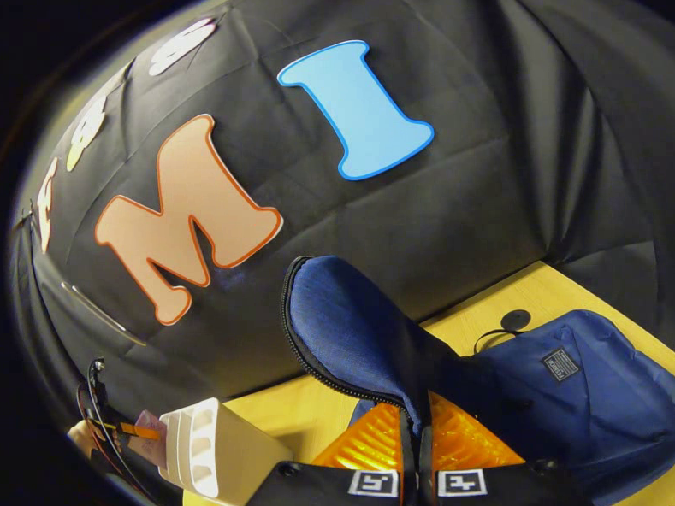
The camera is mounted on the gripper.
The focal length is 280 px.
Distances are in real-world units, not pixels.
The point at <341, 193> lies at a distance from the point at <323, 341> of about 322 millimeters.
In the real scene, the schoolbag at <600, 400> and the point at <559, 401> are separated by 45 millimeters, point to point.
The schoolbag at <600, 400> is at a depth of 129 millimeters.
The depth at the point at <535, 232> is 409 millimeters.
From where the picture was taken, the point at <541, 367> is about 205 millimeters away.
